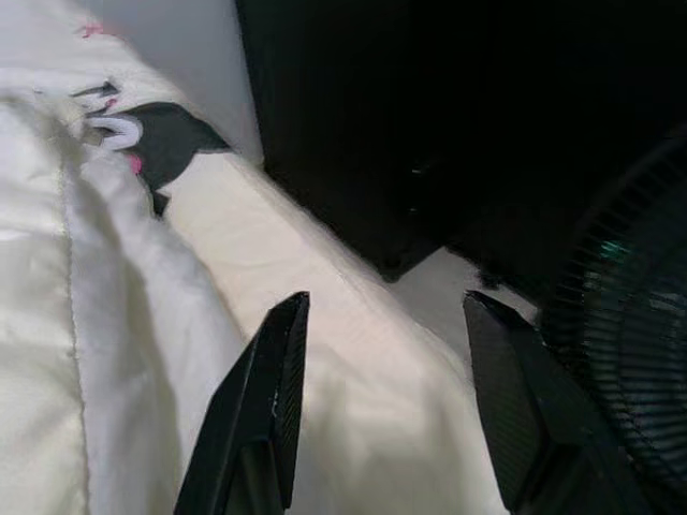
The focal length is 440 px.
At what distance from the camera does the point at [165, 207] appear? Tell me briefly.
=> Depth: 300 millimetres.
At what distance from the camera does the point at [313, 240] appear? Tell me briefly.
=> Depth: 271 millimetres.
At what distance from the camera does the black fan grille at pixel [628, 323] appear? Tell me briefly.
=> Depth: 320 millimetres.
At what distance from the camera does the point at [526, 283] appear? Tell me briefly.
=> Depth: 835 millimetres.
